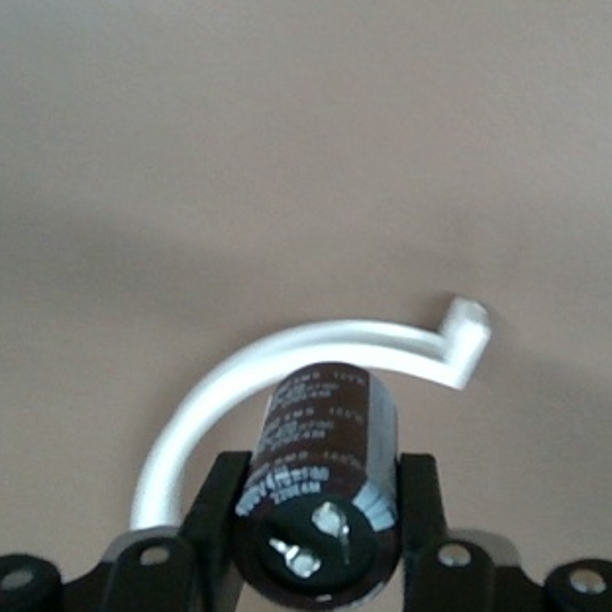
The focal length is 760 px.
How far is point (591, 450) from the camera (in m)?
0.29
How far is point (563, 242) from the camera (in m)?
0.28
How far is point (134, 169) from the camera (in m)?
0.27
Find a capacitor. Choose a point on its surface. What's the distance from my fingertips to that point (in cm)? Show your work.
Where the fingertips would meet: at (323, 525), depth ~ 16.4 cm
Capacitor: at (314, 512), depth ~ 12.7 cm
Forward = object depth - fingertip depth = 12.7 - 16.4 = -3.7 cm
Right of the fingertips ~ 0.1 cm
Down from the fingertips ~ -1.6 cm
Straight-line distance = sqrt(forward**2 + right**2 + down**2) = sqrt((-3.7)**2 + 0.1**2 + (-1.6)**2) = 4.0 cm
